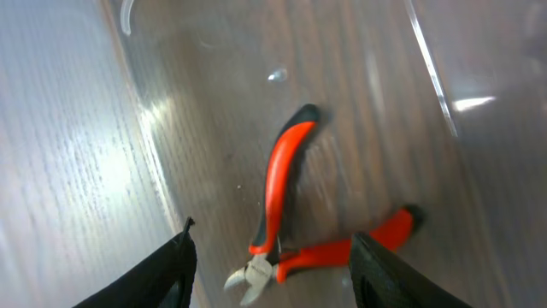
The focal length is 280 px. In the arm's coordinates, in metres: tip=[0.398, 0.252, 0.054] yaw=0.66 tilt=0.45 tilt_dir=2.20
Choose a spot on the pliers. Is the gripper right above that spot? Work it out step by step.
Pliers: pixel (270, 265)
Where the gripper would land: (269, 220)
Gap right in the image ≈ 0.001 m
Gap up in the image ≈ -0.025 m
Image right, in the arm's axes = (cos(yaw), sin(yaw)) = (cos(0.66), sin(0.66)) = (0.790, 0.613)
Image up, in the arm's axes = (-sin(yaw), cos(yaw)) = (-0.613, 0.790)
Move = gap right × image right + gap up × image up = 0.001 × (0.790, 0.613) + (-0.025) × (-0.613, 0.790) = (0.016, -0.019) m
New position = tip + move = (0.398, 0.252) + (0.016, -0.019) = (0.414, 0.233) m
Length of the move = √(0.016² + (-0.019)²) = 0.025 m
Lined up (within 0.02 m)? 0.025 ≥ 0.02, so no
